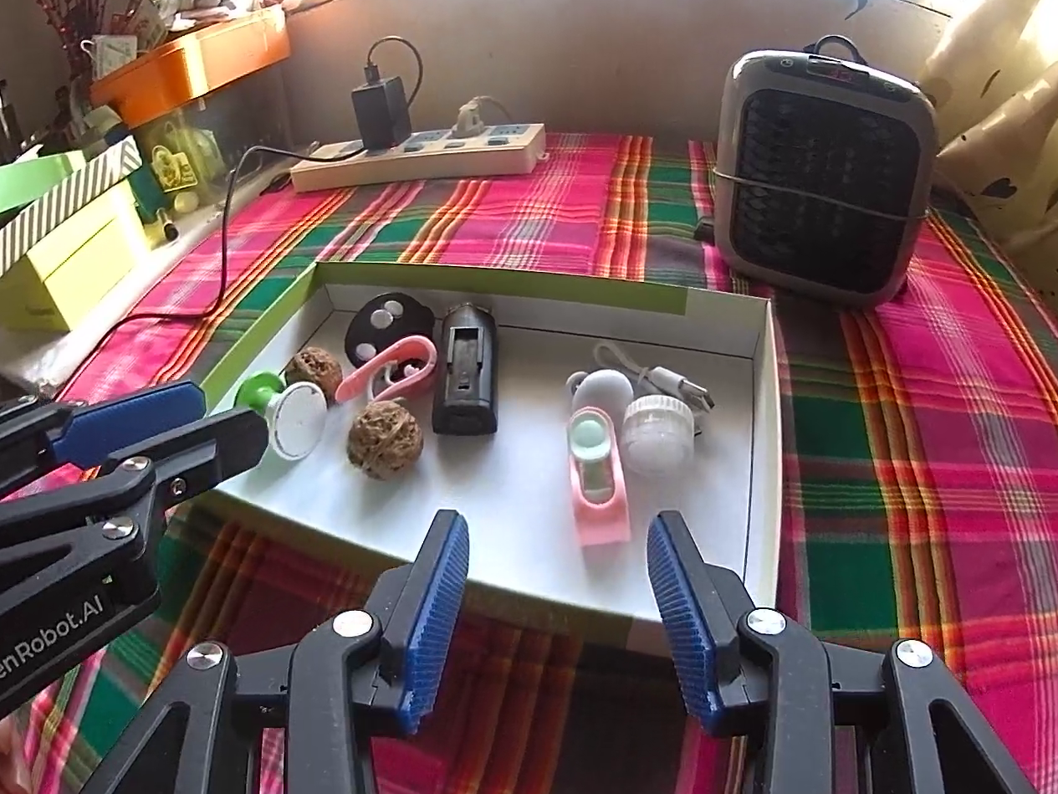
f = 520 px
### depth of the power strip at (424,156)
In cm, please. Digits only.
41.1

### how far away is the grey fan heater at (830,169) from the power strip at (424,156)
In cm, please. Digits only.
33.6

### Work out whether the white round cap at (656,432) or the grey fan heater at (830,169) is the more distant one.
grey fan heater

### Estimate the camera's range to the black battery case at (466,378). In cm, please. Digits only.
20.8

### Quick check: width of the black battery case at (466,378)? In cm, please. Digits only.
2.3

